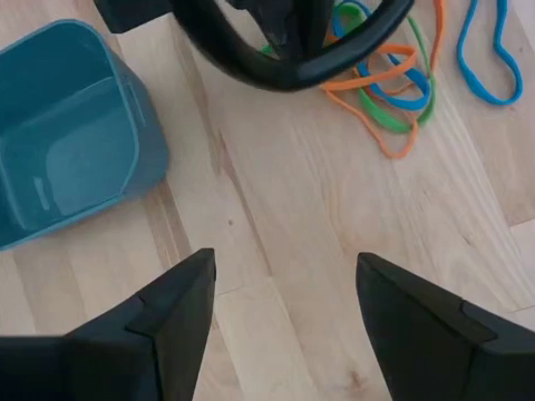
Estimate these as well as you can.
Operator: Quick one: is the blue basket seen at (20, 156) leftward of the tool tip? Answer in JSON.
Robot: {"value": true}
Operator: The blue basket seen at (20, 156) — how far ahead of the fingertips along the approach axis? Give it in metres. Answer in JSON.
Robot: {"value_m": 0.169}
